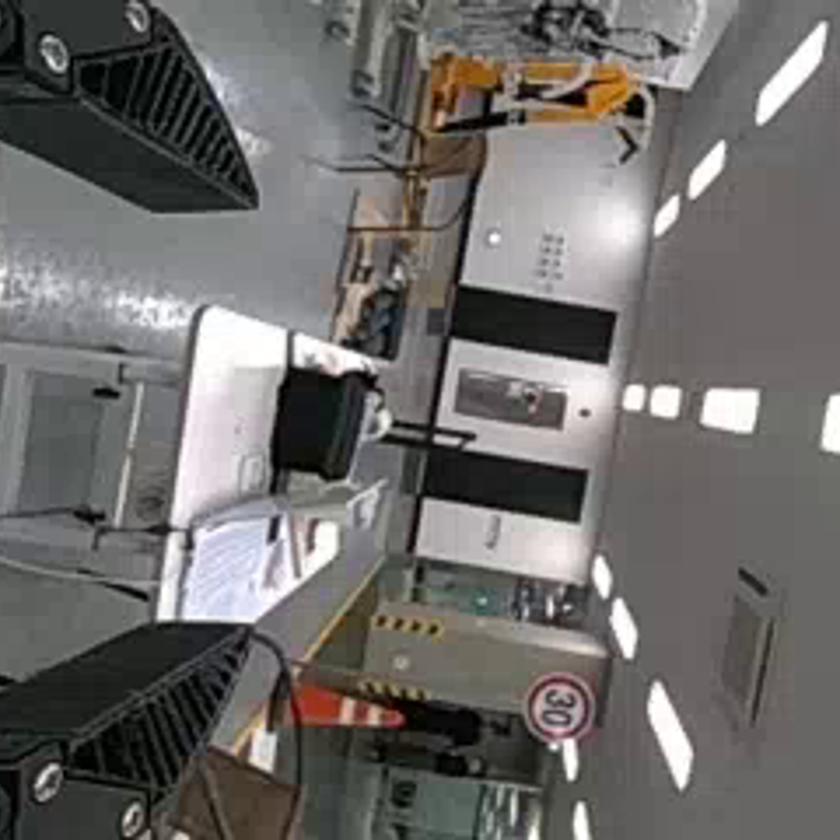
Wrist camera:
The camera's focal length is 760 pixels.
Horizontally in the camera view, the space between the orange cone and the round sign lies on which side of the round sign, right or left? left
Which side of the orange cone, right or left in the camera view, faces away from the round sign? left
